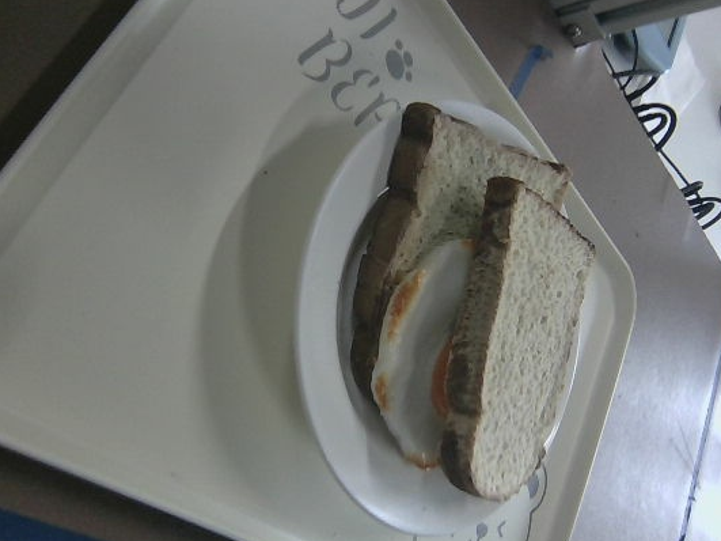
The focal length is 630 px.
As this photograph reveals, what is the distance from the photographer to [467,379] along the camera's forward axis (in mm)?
268

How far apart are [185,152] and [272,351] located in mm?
88

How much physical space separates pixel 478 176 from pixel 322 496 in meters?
0.160

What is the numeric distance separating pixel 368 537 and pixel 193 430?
0.371ft

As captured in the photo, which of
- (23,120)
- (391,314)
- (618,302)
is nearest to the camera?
(23,120)

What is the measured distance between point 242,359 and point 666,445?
1.432 feet

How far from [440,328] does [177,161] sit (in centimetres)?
13.1

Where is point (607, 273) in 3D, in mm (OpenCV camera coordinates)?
(178, 2, 460)

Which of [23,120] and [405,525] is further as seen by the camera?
[405,525]

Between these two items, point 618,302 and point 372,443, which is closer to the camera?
point 372,443

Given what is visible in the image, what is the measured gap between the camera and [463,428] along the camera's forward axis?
10.59 inches

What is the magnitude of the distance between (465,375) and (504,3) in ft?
0.749

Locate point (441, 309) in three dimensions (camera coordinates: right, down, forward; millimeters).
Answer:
(36, 17, 277)

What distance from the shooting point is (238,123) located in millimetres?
250

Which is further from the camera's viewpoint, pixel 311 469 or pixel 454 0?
pixel 454 0

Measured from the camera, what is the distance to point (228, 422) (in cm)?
24.9

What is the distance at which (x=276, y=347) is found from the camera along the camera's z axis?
26.4 cm

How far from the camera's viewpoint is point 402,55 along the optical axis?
31.2 centimetres

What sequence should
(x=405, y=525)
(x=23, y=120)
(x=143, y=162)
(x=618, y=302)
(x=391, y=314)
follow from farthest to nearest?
(x=618, y=302)
(x=405, y=525)
(x=391, y=314)
(x=143, y=162)
(x=23, y=120)

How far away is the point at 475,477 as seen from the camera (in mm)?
271

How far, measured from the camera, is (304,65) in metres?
0.271

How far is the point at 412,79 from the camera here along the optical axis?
12.50 inches

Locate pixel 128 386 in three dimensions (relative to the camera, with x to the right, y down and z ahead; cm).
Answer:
(-8.2, 4.1, 22.1)
